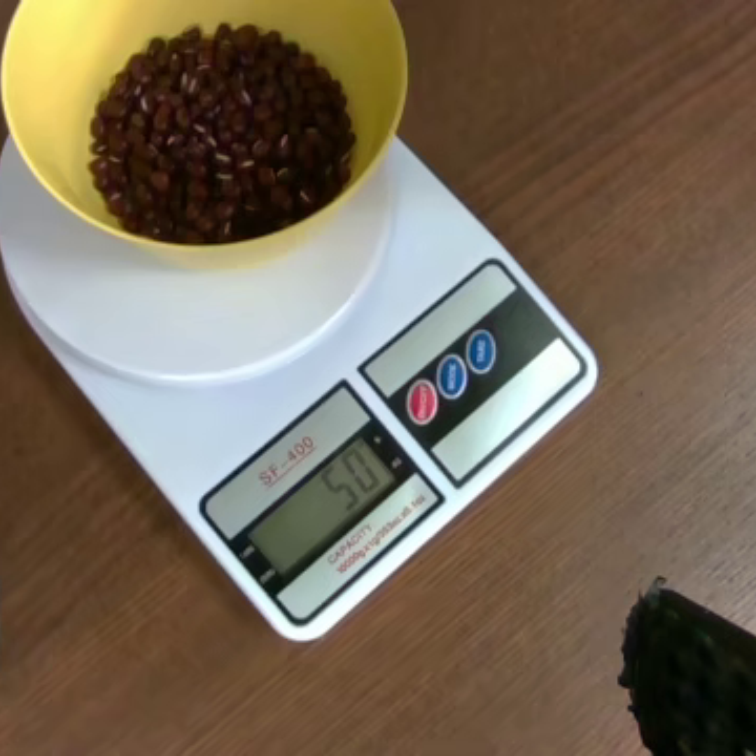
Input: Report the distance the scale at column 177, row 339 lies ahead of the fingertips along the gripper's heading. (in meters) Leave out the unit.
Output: 0.144
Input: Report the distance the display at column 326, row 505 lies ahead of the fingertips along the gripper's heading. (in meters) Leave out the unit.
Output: 0.123
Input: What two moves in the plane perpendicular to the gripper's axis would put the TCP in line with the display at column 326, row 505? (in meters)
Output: 0.002 to the right, then 0.071 down
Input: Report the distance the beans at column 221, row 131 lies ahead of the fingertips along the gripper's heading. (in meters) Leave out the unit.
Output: 0.173
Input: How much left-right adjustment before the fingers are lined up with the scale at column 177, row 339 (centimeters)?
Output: 4.9 to the left
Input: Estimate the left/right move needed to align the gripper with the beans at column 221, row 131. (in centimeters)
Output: 3.4 to the left
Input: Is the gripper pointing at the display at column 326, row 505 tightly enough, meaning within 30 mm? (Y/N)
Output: N.
